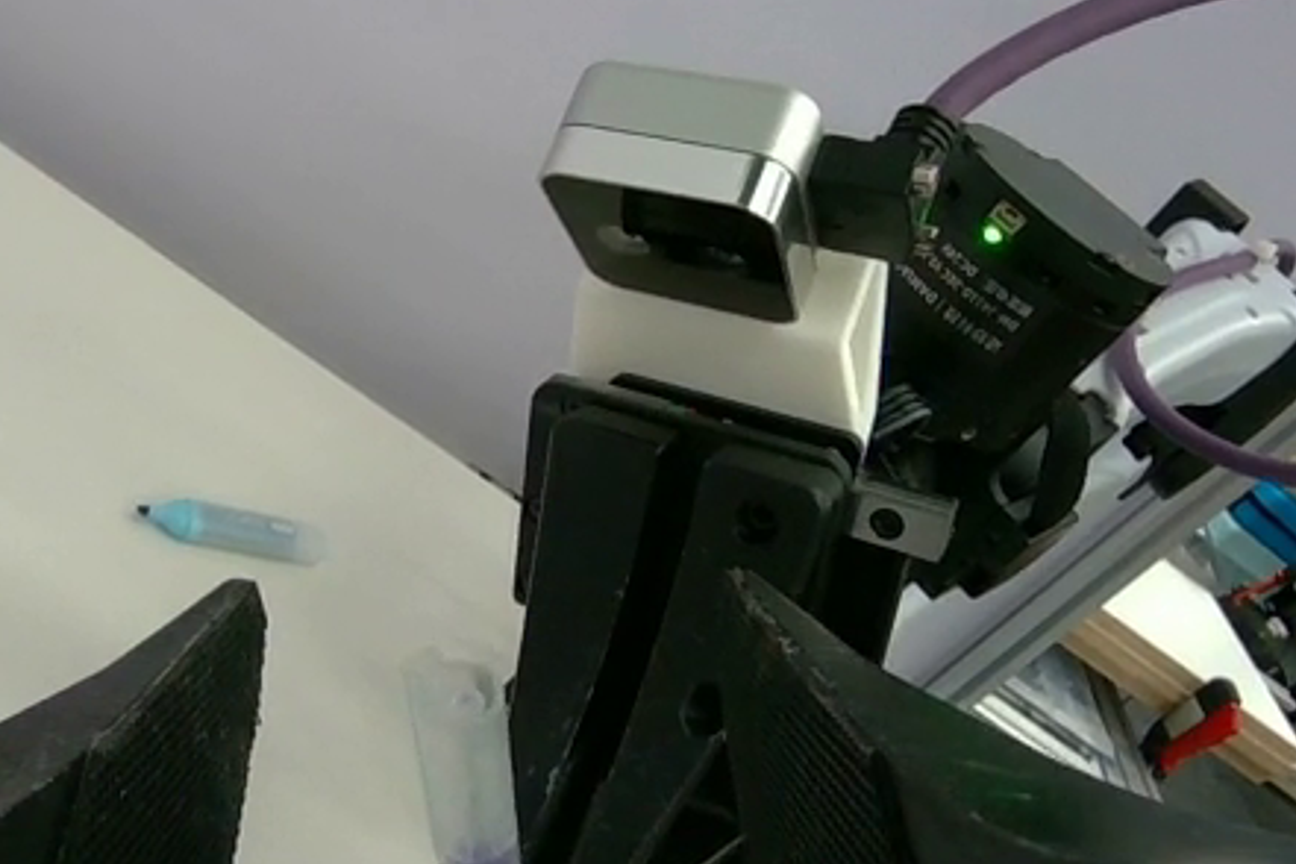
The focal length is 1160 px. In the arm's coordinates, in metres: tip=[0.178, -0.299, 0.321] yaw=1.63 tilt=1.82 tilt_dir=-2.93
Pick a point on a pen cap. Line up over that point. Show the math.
Pen cap: pixel (456, 700)
Going straight down, the gripper lands: below the picture
Offset right in the picture ≈ 0.000 m
Offset up in the picture ≈ -0.015 m, after correcting for the viewing angle (in raw pixels, the point is above the landing spot)
Picture right, in the arm's axes = (cos(yaw), sin(yaw)) = (cos(1.63), sin(1.63)) = (-0.059, 0.998)
Picture up, in the arm's axes = (-sin(yaw), cos(yaw)) = (-0.998, -0.059)
Move = offset right × picture right + offset up × picture up = 0.000 × (-0.059, 0.998) + (-0.015) × (-0.998, -0.059) = (0.015, 0.001) m
Target = tip + move = (0.178, -0.299) + (0.015, 0.001) = (0.193, -0.298) m
Length of the move = √(0.015² + 0.001²) = 0.015 m
Already lined up (within 0.02 m)? 0.015 < 0.02, so yes
